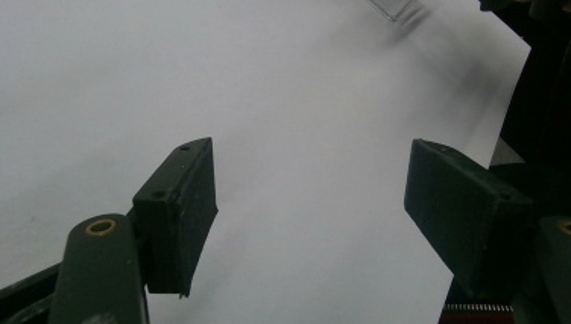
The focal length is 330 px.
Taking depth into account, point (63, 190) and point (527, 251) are seven inches apart.
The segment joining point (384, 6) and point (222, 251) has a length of twelve inches.
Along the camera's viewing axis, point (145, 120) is seven inches out.
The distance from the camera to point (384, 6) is fourteen inches.
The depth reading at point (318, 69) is ten inches.
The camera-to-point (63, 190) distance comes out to six inches.
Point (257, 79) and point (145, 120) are three inches apart.
